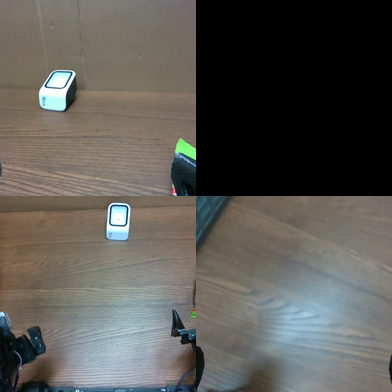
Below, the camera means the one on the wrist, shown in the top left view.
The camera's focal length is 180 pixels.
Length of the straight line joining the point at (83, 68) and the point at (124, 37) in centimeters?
17.6
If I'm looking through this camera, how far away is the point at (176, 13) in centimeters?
51.3
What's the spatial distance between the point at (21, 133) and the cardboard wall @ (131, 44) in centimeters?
41.8
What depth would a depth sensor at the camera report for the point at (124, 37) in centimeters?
56.4
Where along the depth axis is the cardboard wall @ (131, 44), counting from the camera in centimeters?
57.0
